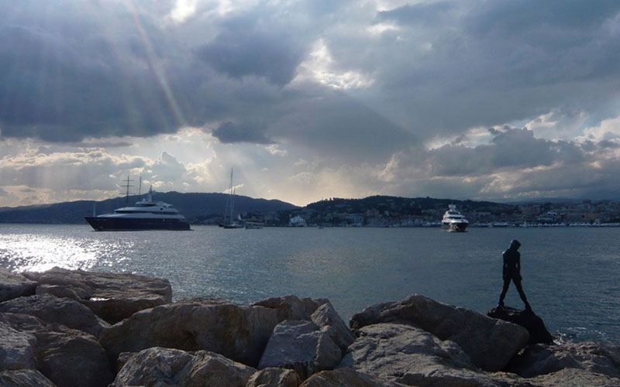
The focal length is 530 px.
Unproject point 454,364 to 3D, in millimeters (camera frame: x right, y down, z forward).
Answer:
(2062, 2438, 7590)

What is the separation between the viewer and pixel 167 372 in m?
5.58

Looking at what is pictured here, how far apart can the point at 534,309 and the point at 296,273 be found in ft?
52.5

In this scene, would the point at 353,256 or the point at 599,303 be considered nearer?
the point at 599,303

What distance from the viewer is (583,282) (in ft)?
89.8

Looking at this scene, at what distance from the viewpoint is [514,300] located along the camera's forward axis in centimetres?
2188

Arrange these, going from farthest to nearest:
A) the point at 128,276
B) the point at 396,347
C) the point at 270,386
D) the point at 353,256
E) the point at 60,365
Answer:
1. the point at 353,256
2. the point at 128,276
3. the point at 396,347
4. the point at 60,365
5. the point at 270,386

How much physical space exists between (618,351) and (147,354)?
839 centimetres

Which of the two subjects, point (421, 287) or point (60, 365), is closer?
point (60, 365)

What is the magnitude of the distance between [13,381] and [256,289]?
67.2 feet

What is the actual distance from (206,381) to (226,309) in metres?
2.34

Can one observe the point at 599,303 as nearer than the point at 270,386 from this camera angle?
No

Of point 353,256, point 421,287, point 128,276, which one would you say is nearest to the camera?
point 128,276

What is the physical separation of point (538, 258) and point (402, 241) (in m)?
33.7

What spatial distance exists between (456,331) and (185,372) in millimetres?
6126

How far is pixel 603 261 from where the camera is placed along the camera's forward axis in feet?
134

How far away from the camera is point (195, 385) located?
17.7ft

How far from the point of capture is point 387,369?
726 centimetres

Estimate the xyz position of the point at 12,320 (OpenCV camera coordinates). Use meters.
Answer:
(-4.31, 1.85, 7.71)

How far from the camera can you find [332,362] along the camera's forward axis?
279 inches

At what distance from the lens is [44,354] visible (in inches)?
271

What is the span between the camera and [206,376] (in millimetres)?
5453

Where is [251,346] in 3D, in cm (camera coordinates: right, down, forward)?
(-84, 220, 765)
